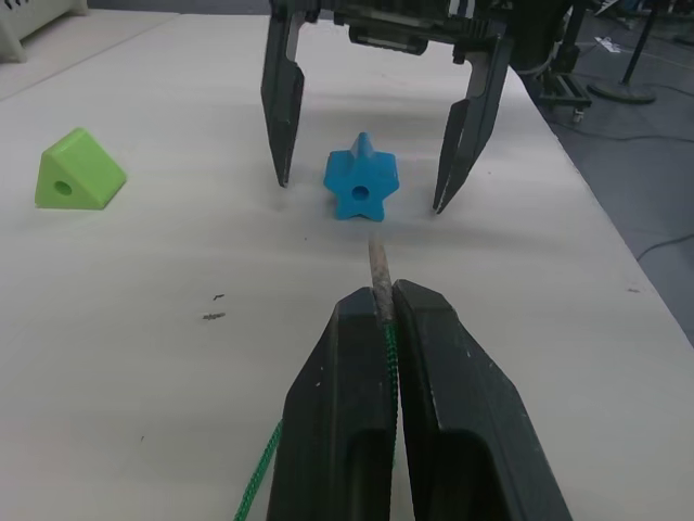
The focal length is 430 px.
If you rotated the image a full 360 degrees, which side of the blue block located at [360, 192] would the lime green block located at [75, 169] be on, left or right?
left
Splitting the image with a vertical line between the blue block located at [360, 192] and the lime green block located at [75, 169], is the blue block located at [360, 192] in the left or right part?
right
